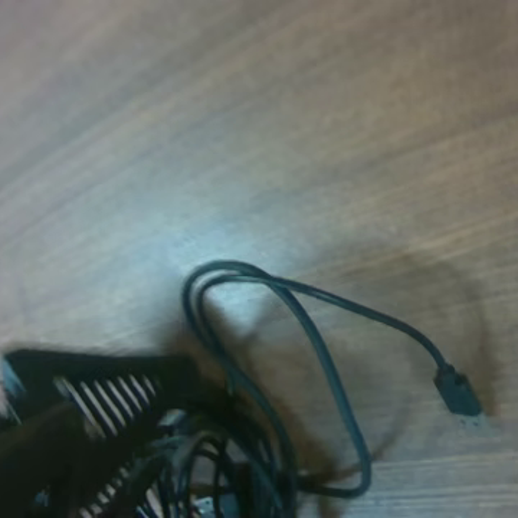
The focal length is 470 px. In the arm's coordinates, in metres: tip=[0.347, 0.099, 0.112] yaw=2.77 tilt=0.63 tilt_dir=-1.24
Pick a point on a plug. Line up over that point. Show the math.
Plug: pixel (452, 383)
Going straight down, the gripper lands at: (431, 349)
Error right in the image ≈ 0.012 m
Error up in the image ≈ -0.011 m
Image right, in the arm's axes = (cos(yaw), sin(yaw)) = (cos(2.77), sin(2.77)) = (-0.932, 0.363)
Image up, in the arm's axes = (-sin(yaw), cos(yaw)) = (-0.363, -0.932)
Move = error right · image right + error up · image up = 0.012 · (-0.932, 0.363) + (-0.011) · (-0.363, -0.932) = (-0.007, 0.015) m
Goal = tip + move = (0.347, 0.099) + (-0.007, 0.015) = (0.340, 0.114) m
Distance to move = √((-0.007)² + 0.015²) = 0.017 m
Lined up to begin with (within 0.02 m)? 0.017 < 0.02, so yes
